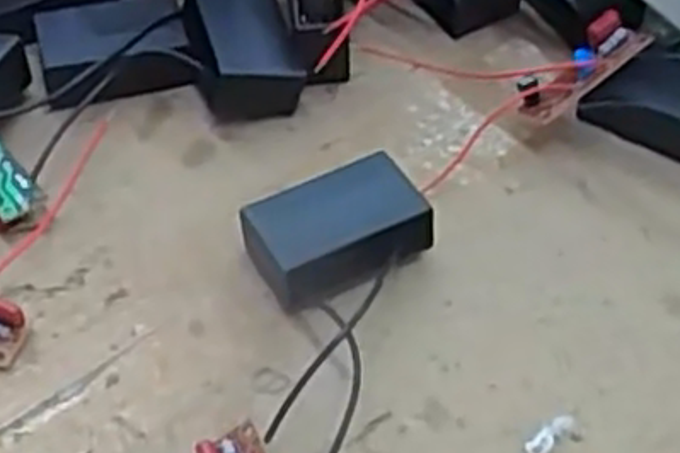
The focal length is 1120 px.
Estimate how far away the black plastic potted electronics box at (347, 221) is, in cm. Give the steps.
Edges: (254, 267), (422, 193)
Physical span ≈ 5.3 cm
Span in the image = sqrt((422 - 254)^2 + (267 - 193)^2) = 184 px
Depth = focal length * physical span / span in the image = 1120 * 5.3 / 184 = 32.3 cm
